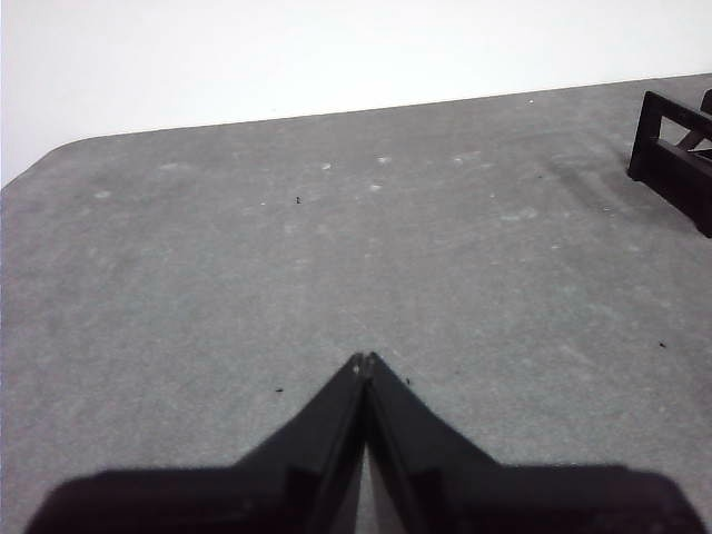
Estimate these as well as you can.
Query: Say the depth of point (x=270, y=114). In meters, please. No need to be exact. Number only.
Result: 0.72
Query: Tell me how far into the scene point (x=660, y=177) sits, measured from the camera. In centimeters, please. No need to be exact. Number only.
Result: 44
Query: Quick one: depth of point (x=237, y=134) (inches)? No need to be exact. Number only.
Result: 27
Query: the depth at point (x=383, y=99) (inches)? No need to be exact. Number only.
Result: 29
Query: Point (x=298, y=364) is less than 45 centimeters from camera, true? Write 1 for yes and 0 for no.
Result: 1
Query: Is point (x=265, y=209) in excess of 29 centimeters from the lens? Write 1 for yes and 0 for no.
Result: 1
